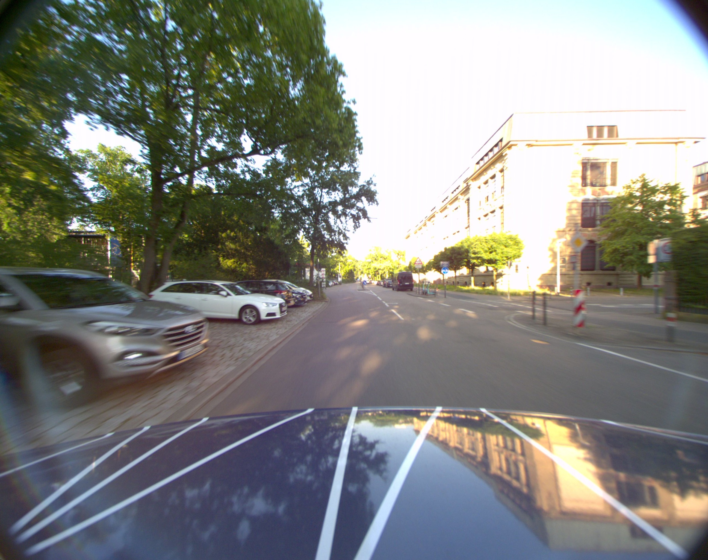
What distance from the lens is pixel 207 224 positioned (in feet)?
67.7

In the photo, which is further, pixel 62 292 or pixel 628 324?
pixel 628 324

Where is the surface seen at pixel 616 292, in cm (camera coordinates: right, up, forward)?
(2334, -85, 2219)

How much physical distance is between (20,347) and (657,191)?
39286 millimetres

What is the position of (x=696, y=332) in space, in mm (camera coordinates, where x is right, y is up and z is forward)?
(8783, -1284, 6404)

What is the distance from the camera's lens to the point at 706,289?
8049mm

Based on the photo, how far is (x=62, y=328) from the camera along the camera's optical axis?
9.43ft

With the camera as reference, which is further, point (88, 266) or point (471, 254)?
point (471, 254)

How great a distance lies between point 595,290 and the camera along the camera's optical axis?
23105mm

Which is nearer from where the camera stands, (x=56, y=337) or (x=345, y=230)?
(x=56, y=337)

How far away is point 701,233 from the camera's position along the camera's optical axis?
816 centimetres

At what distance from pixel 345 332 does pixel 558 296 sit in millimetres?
19034

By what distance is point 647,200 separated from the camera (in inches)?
916

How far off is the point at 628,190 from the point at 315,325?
31.3 metres

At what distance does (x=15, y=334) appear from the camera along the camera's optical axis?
9.16 ft

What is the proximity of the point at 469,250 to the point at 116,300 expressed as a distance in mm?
27432

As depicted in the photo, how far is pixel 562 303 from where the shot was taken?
14.4 metres

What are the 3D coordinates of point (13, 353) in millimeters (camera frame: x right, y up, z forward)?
(-3754, -772, 2731)

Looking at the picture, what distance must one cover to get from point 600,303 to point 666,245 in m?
5.24

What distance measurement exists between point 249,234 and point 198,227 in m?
3.74

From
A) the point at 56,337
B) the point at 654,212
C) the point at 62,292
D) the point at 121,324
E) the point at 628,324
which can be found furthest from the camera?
the point at 654,212

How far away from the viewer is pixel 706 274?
8036 millimetres

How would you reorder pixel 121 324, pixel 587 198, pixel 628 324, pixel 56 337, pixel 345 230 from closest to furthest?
pixel 56 337
pixel 121 324
pixel 628 324
pixel 345 230
pixel 587 198
